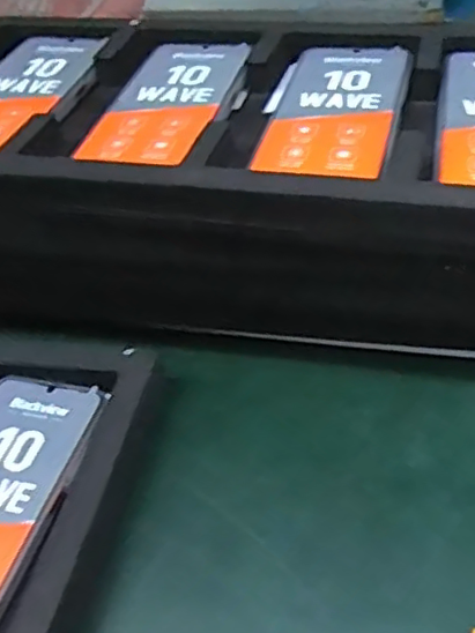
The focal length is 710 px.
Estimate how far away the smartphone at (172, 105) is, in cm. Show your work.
Edges: (73, 157), (250, 47)
Real size across the line of sight: about 14.1 cm
Size in the image = sqrt((250 - 73)^2 + (157 - 47)^2) = 208 px
Distance from the camera = focal length * real size / size in the image = 710 * 14.1 / 208 = 48.1 cm
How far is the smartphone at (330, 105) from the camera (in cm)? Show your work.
Edges: (249, 168), (409, 53)
Real size across the line of sight: about 12.6 cm
Size in the image = sqrt((409 - 249)^2 + (168 - 53)^2) = 197 px
Distance from the camera = focal length * real size / size in the image = 710 * 12.6 / 197 = 45.4 cm
